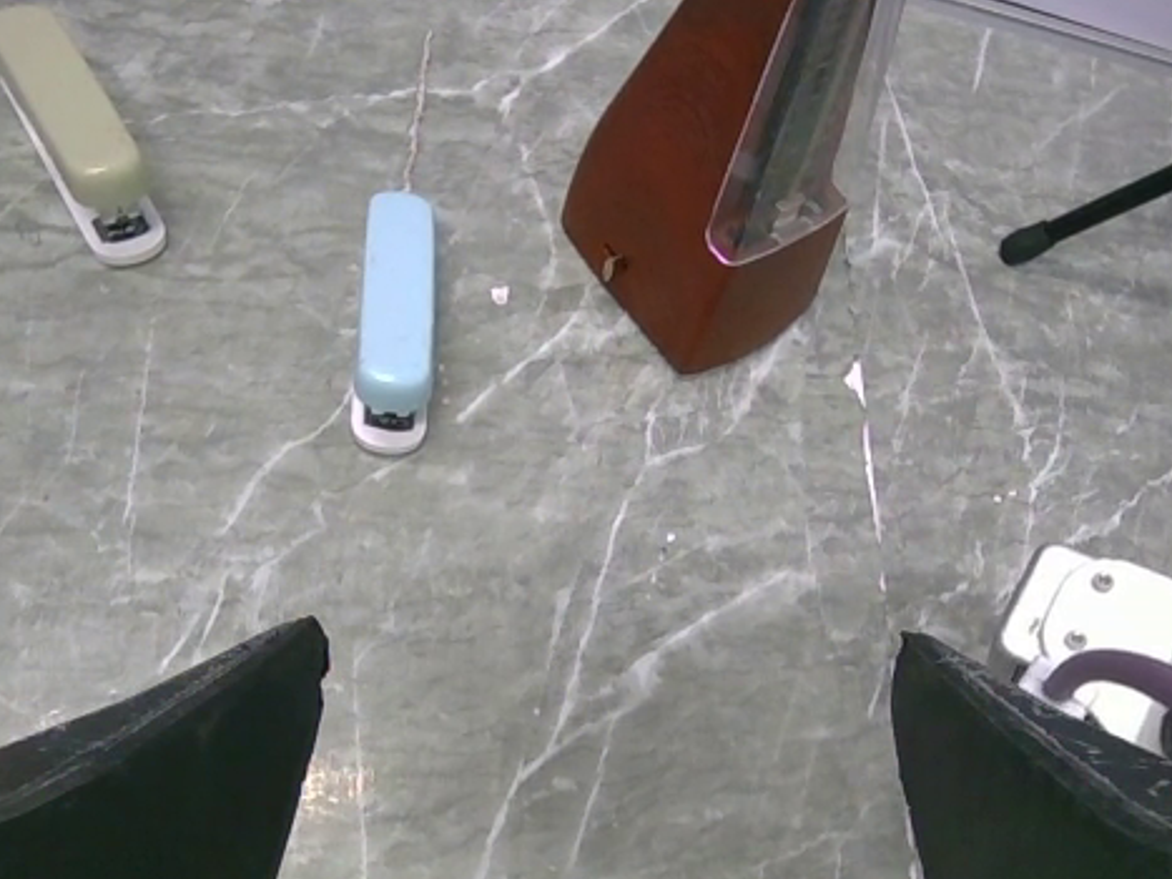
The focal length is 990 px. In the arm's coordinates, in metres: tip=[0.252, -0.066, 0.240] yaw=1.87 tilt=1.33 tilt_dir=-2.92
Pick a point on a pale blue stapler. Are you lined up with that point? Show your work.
Pale blue stapler: pixel (392, 380)
Spot straight below the gripper: (435, 839)
Gap right in the picture ≈ -0.036 m
Gap up in the picture ≈ 0.154 m
Picture right, in the arm's axes = (cos(yaw), sin(yaw)) = (cos(1.87), sin(1.87)) = (-0.295, 0.956)
Picture up, in the arm's axes = (-sin(yaw), cos(yaw)) = (-0.956, -0.295)
Move = gap right × picture right + gap up × picture up = -0.036 × (-0.295, 0.956) + 0.154 × (-0.956, -0.295) = (-0.137, -0.080) m
Target = tip + move = (0.252, -0.066) + (-0.137, -0.080) = (0.115, -0.146) m
Distance to move = √((-0.137)² + (-0.080)²) = 0.159 m
Lined up (within 0.02 m)? 0.159 ≥ 0.02, so no
